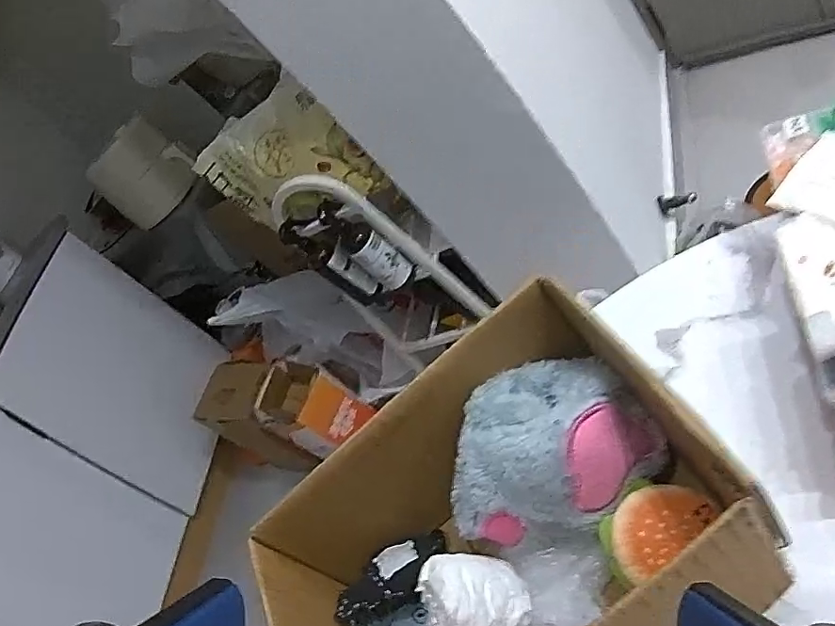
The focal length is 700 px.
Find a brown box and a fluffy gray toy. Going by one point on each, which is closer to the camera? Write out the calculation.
Brown box: at (227, 406), depth ≈ 152.6 cm
Fluffy gray toy: at (556, 440), depth ≈ 28.4 cm
Comparison: 28.4 < 152.6
Closer to the camera: fluffy gray toy
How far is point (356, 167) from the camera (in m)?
1.001
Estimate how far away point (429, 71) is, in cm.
82.4
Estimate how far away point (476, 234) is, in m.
1.080
